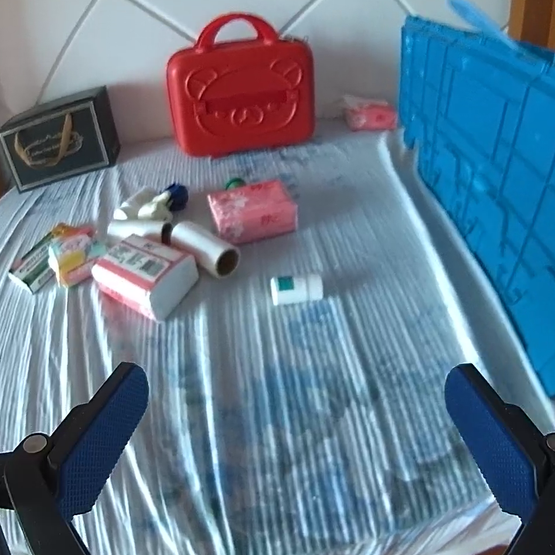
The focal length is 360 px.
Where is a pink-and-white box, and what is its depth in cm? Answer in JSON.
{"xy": [143, 273], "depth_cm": 40.9}
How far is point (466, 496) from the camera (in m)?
0.257
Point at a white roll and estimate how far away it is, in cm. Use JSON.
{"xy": [208, 248], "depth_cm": 45.8}
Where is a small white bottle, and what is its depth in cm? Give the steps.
Location: (297, 289)
Edges: (270, 291), (323, 287)
Apparent size = sqrt((323 - 270)^2 + (291 - 287)^2) = 53 px
True size: about 6.3 cm
Depth = focal length * true size / apparent size = 360 * 6.3 / 53 = 42.8 cm
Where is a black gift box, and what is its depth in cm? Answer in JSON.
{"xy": [61, 145], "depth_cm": 66.4}
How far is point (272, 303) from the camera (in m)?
0.445
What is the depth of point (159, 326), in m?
0.419
